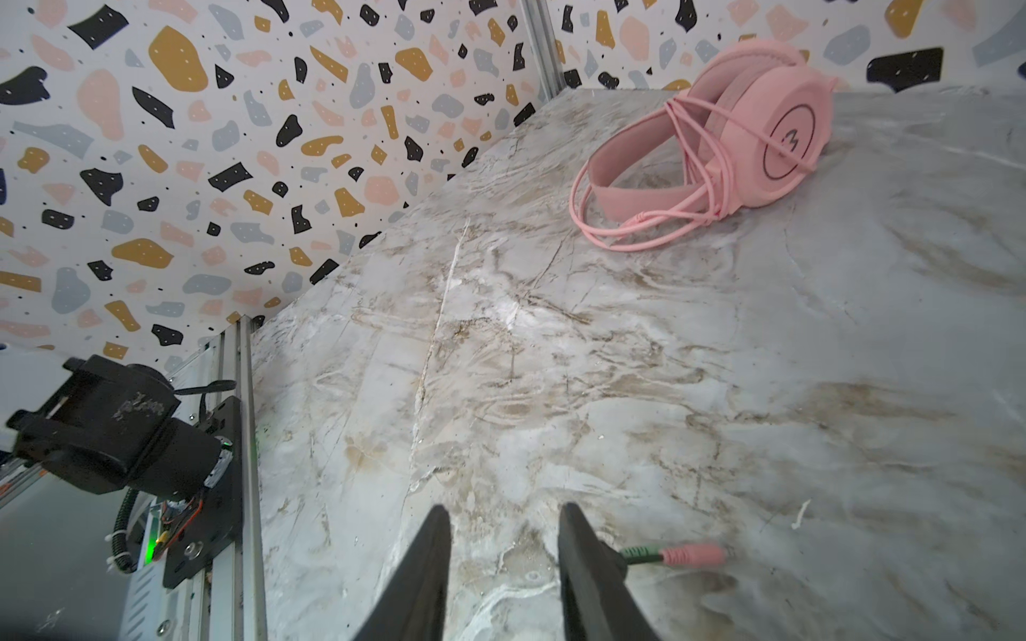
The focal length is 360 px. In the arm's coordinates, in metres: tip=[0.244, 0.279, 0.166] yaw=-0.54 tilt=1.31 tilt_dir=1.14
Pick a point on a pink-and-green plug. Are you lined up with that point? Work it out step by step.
Pink-and-green plug: at (680, 553)
Going straight down, the gripper lands at: (606, 625)
Gap right in the picture ≈ 0.046 m
Gap up in the picture ≈ 0.026 m
Picture right, in the arm's axes = (cos(yaw), sin(yaw)) = (cos(-0.54), sin(-0.54)) = (0.858, -0.514)
Picture up, in the arm's axes = (-sin(yaw), cos(yaw)) = (0.514, 0.858)
Move = gap right * picture right + gap up * picture up = 0.046 * (0.858, -0.514) + 0.026 * (0.514, 0.858) = (0.053, -0.001) m
New position = tip + move = (0.244, 0.279) + (0.053, -0.001) = (0.297, 0.278) m
Length of the move = sqrt(0.053^2 + (-0.001)^2) = 0.053 m
Lined up (within 0.02 m)? 0.053 >= 0.02, so no
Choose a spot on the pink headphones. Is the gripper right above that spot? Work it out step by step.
Pink headphones: at (749, 139)
Going straight down, the gripper lands at: (606, 625)
Gap right in the picture ≈ 0.180 m
Gap up in the picture ≈ 0.252 m
Picture right, in the arm's axes = (cos(yaw), sin(yaw)) = (cos(-0.54), sin(-0.54)) = (0.858, -0.514)
Picture up, in the arm's axes = (-sin(yaw), cos(yaw)) = (0.514, 0.858)
Move = gap right * picture right + gap up * picture up = 0.180 * (0.858, -0.514) + 0.252 * (0.514, 0.858) = (0.284, 0.124) m
New position = tip + move = (0.244, 0.279) + (0.284, 0.124) = (0.528, 0.403) m
Length of the move = sqrt(0.284^2 + 0.124^2) = 0.310 m
Lined up (within 0.02 m)? 0.310 >= 0.02, so no
